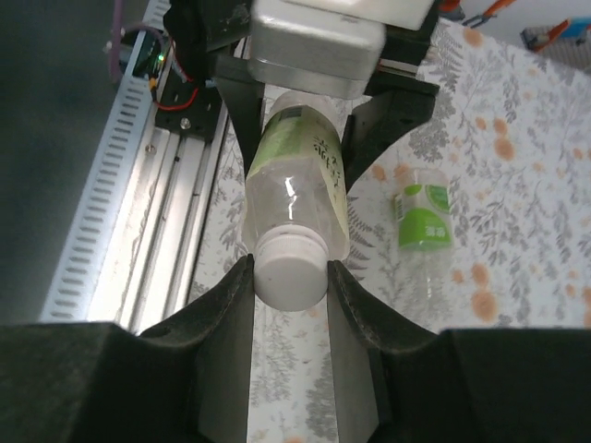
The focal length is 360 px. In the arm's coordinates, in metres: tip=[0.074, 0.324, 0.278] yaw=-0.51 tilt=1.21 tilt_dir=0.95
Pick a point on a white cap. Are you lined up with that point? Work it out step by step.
White cap: pixel (290, 253)
Spot straight below the gripper: (227, 313)
Offset right in the image: about -0.005 m, ignoring height (the point only appears right of the landing spot because of the viewpoint)
Offset up in the image: about 0.002 m
Image right, in the arm's axes = (cos(yaw), sin(yaw)) = (cos(-0.51), sin(-0.51)) = (0.873, -0.488)
Image up, in the arm's axes = (-sin(yaw), cos(yaw)) = (0.488, 0.873)
Move = offset right * image right + offset up * image up = -0.005 * (0.873, -0.488) + 0.002 * (0.488, 0.873) = (-0.003, 0.004) m
New position = tip + move = (0.074, 0.324) + (-0.003, 0.004) = (0.071, 0.328) m
Distance to move = sqrt((-0.003)^2 + 0.004^2) = 0.005 m
Lined up (within 0.02 m)? 0.005 < 0.02, so yes
